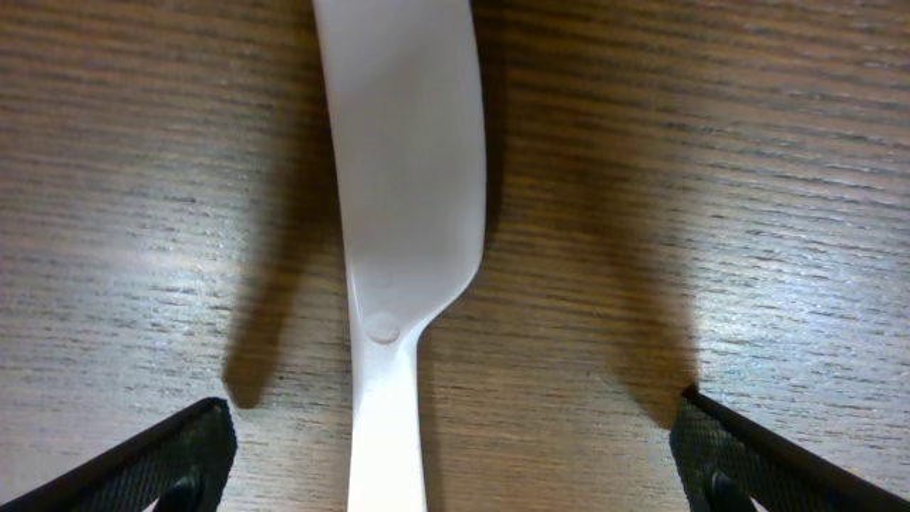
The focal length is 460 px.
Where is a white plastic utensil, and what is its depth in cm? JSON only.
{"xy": [400, 49], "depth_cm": 6.2}
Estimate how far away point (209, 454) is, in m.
0.087
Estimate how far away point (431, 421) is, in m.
0.100
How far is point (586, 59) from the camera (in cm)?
6.2
